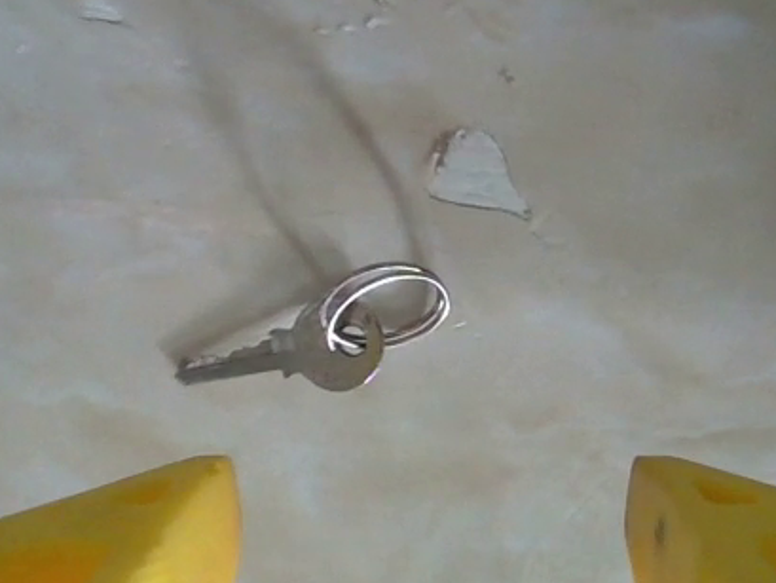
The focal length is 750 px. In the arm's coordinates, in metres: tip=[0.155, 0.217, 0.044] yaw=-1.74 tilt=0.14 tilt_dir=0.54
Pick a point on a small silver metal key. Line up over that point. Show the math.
Small silver metal key: at (279, 356)
Where the gripper would land: (452, 338)
Error right in the picture ≈ -0.031 m
Error up in the picture ≈ -0.004 m
Picture right, in the arm's axes = (cos(yaw), sin(yaw)) = (cos(-1.74), sin(-1.74)) = (-0.168, -0.986)
Picture up, in the arm's axes = (-sin(yaw), cos(yaw)) = (0.986, -0.168)
Move = error right × picture right + error up × picture up = -0.031 × (-0.168, -0.986) + (-0.004) × (0.986, -0.168) = (0.001, 0.031) m
New position = tip + move = (0.155, 0.217) + (0.001, 0.031) = (0.156, 0.248) m
Length of the move = √(0.001² + 0.031²) = 0.031 m
Lined up before the move (within 0.02 m)? 0.031 ≥ 0.02, so no
